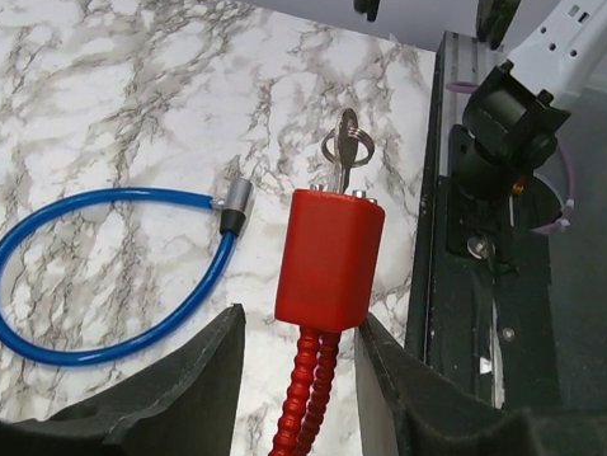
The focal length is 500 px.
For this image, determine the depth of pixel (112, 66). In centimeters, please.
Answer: Estimated at 62.3 centimeters.
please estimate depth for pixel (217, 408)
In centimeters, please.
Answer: Estimated at 10.5 centimeters.
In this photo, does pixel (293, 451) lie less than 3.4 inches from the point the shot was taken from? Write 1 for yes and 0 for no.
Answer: 0
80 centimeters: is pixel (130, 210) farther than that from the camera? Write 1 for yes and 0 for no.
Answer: 0
